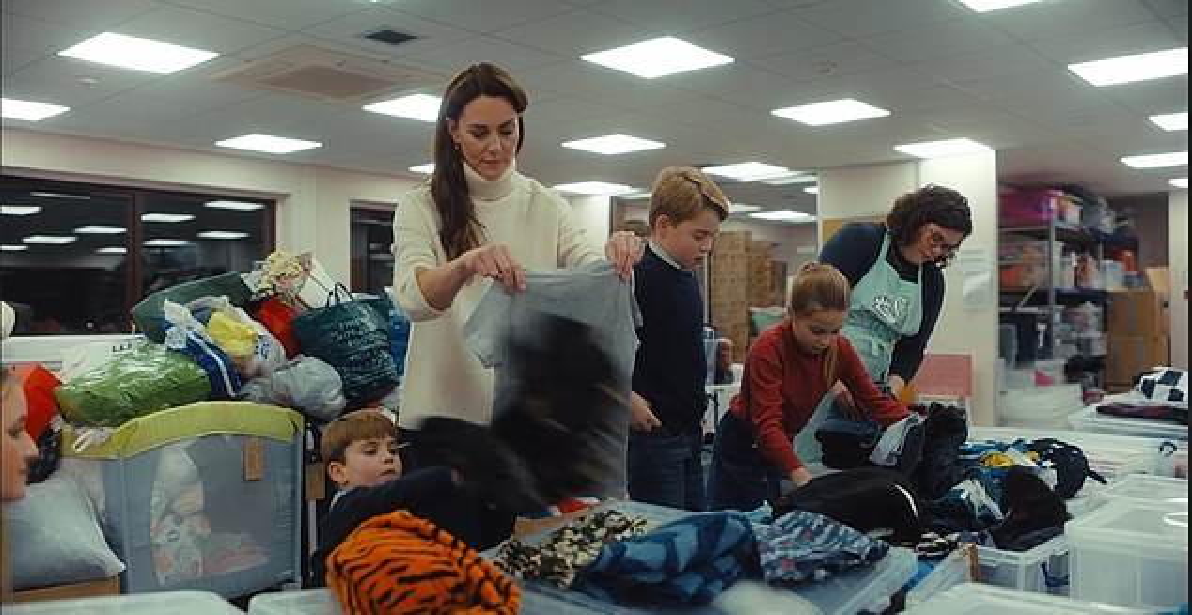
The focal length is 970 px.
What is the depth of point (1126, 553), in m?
1.245
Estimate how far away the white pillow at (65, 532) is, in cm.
212.5
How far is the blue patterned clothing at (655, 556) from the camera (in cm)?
106.9
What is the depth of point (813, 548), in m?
1.179
